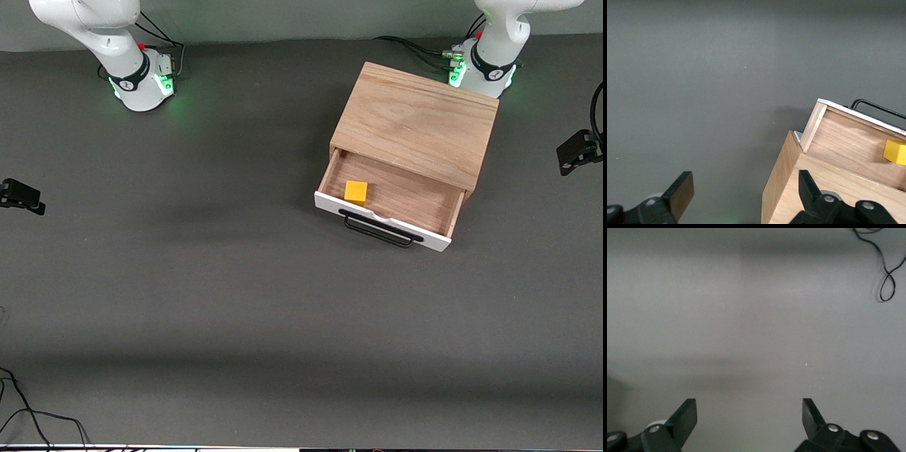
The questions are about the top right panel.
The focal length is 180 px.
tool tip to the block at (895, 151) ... 0.448 m
